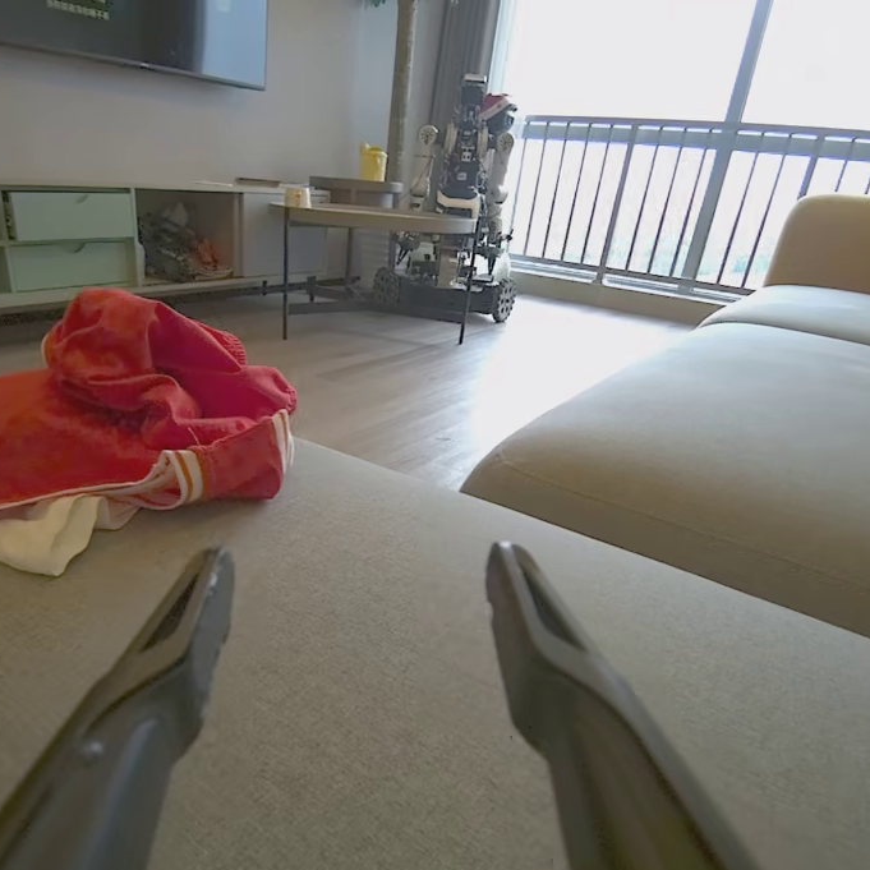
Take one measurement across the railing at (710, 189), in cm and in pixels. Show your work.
Physical size ~ 78.3 cm
Edge pixels: (705, 288), (714, 122)
Size in the image = sqrt((714 - 705)**2 + (288 - 122)**2) = 166 px
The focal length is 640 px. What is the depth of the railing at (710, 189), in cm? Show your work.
Depth = focal length * physical size / size in the image = 640 * 78.3 / 166 = 301.9 cm
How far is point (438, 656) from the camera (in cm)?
27.2
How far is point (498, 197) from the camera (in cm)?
271.5
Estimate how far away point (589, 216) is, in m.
3.442
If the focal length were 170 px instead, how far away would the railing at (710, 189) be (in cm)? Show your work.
Depth = focal length * physical size / size in the image = 170 * 78.3 / 166 = 80.2 cm
